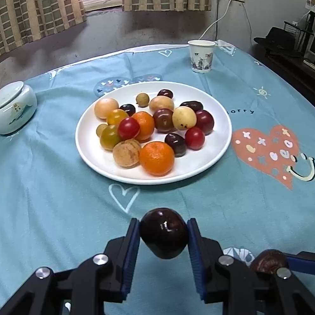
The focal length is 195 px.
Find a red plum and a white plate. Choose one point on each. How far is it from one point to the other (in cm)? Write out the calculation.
Red plum: at (195, 138), depth ≈ 28.0 cm
White plate: at (93, 150), depth ≈ 29.0 cm
Gap across the image ≈ 15.7 cm
Depth gap = 29.0 − 28.0 = 1.0 cm
Distance = √(gap across the image² + depth gap²) = √(15.7² + 1.0²) = 15.7 cm
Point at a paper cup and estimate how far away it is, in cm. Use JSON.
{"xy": [201, 56], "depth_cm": 42.1}
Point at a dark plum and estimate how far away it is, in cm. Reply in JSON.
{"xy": [163, 237], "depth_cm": 10.8}
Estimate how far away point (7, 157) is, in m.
0.303
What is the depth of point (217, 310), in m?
0.174
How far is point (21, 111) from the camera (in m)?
0.328
